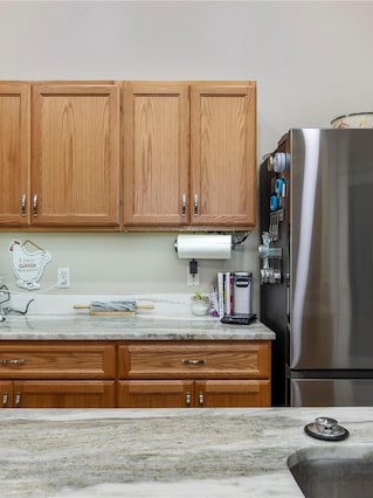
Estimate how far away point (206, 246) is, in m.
2.580
